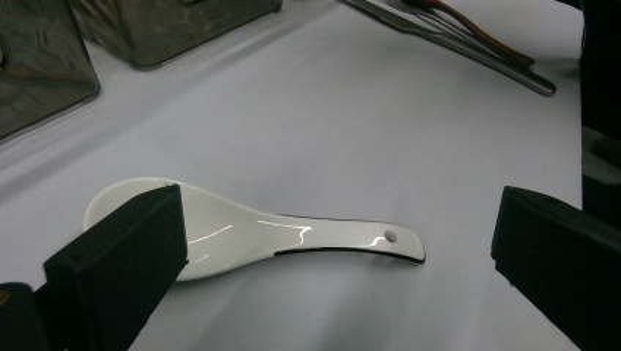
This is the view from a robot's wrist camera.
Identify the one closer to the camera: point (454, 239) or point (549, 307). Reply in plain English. Point (549, 307).
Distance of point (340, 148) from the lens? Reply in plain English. Maybe 0.178 m.
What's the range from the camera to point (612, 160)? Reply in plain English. About 1.067 m from the camera.
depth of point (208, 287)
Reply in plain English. Roughly 0.119 m.
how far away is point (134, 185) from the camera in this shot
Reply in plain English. Depth: 0.108 m.
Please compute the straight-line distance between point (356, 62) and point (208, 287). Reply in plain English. It's about 0.193 m.
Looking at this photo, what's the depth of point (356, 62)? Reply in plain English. Approximately 0.242 m.
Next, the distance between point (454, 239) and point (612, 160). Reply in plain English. Close to 1.329 m.
